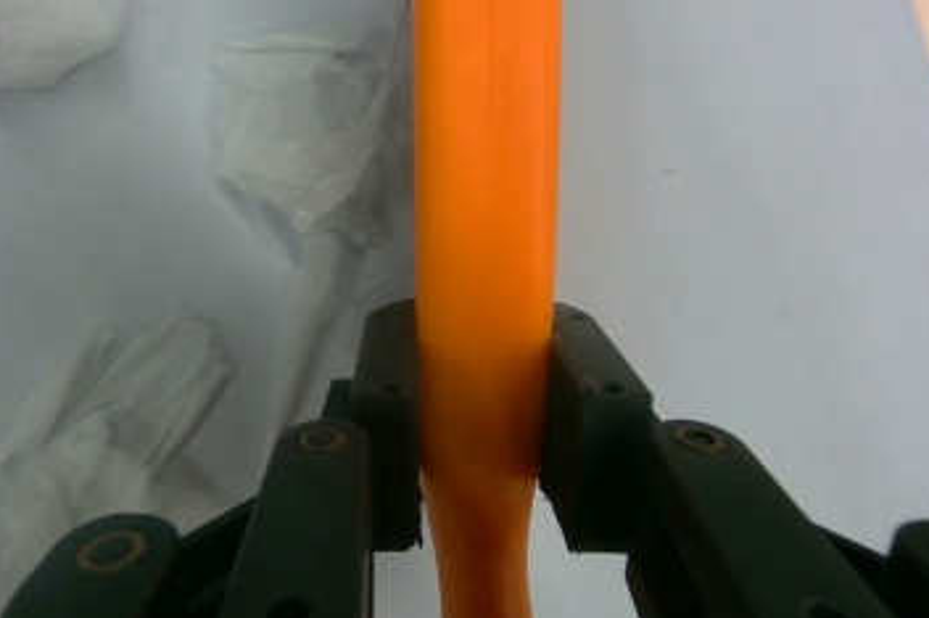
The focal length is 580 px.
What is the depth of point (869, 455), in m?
0.192
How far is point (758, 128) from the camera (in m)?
0.169
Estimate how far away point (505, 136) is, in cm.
8.3
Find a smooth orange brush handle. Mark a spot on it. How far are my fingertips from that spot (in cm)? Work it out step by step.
Where the fingertips would meet: at (469, 349), depth ≈ 11.2 cm
Smooth orange brush handle: at (489, 40), depth ≈ 8.0 cm
Ahead = object depth − fingertip depth = 8.0 − 11.2 = -3.2 cm
Right of the fingertips ≈ 0.0 cm
Down from the fingertips ≈ -4.5 cm
Total distance = √(ahead² + right² + down²) = √((-3.2)² + 0.0² + (-4.5)²) = 5.5 cm
